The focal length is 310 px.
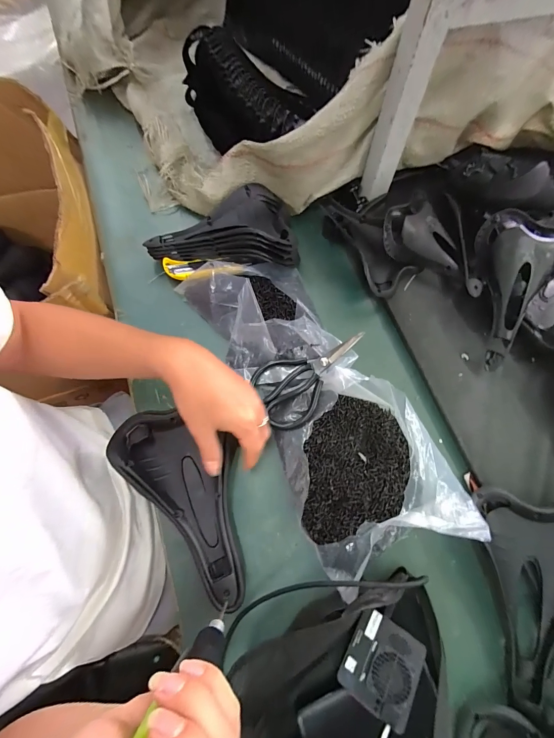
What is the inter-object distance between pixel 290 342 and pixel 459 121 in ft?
1.63

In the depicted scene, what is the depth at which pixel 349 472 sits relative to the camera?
43.2cm

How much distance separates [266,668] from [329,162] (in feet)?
2.29

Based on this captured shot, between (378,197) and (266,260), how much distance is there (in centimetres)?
27.2

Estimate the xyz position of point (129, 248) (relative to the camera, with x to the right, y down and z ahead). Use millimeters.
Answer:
(-272, -225, 601)

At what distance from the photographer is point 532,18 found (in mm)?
424

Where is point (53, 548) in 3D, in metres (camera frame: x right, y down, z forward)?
(-0.232, 0.189, 0.340)

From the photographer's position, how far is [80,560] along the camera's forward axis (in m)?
0.37

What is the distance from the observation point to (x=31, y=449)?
354mm

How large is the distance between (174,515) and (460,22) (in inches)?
28.37

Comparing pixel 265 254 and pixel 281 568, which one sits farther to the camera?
pixel 265 254

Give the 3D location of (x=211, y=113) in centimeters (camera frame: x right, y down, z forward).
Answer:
(-13.9, -55.8, 69.7)

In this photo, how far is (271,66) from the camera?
74.3 centimetres

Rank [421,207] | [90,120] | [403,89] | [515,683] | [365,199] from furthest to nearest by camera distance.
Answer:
[90,120] > [365,199] > [421,207] > [403,89] > [515,683]

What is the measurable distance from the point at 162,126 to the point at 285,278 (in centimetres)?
41.8

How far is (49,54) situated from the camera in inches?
53.50

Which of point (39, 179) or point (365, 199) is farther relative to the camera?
point (39, 179)

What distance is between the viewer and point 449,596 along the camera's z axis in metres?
0.39

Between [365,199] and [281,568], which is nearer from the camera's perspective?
[281,568]

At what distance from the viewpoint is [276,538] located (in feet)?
1.33

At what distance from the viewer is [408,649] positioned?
329 millimetres

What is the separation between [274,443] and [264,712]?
297mm

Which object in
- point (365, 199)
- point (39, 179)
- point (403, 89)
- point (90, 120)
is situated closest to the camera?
point (403, 89)
